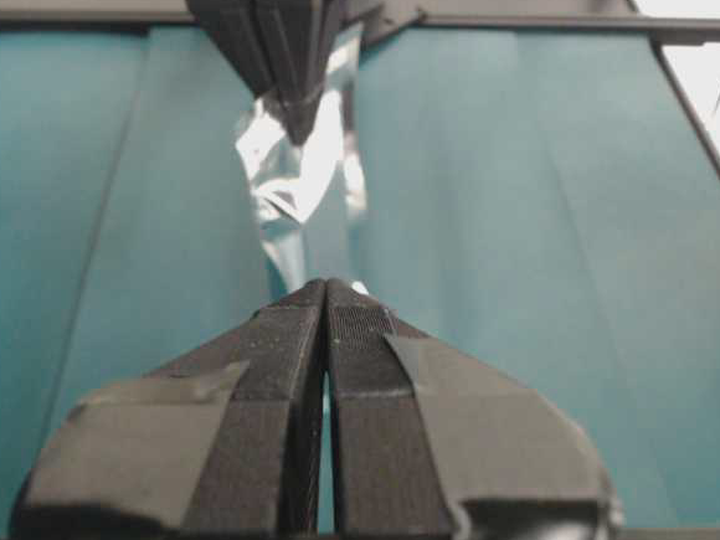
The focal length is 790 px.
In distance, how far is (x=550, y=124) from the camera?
0.598 m

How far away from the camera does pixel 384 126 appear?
59.1cm

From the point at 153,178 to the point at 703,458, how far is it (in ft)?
1.245

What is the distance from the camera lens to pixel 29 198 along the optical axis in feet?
1.717

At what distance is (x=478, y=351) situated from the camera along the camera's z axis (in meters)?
0.440

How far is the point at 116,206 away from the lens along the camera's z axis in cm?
51.9

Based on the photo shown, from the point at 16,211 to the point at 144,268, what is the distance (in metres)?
0.106

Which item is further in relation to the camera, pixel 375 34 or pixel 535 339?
pixel 375 34

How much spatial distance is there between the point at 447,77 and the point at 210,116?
0.637 feet

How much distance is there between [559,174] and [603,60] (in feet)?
0.558

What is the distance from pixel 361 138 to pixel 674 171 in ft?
0.734

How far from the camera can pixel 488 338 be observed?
447 mm

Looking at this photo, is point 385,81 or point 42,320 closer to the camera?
point 42,320

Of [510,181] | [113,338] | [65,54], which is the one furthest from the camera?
[65,54]

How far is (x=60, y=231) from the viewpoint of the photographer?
501mm

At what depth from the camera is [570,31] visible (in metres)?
0.702

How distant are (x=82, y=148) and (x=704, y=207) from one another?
0.435 metres

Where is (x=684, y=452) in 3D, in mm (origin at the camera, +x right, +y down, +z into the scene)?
(163, 91, 398)

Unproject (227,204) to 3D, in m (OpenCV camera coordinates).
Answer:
(-0.088, -0.044, 0.523)

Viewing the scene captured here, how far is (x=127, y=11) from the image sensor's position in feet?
2.312

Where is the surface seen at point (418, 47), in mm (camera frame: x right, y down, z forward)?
(51, -190, 676)

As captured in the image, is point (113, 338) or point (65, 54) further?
point (65, 54)

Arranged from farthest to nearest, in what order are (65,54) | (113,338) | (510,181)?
(65,54) → (510,181) → (113,338)
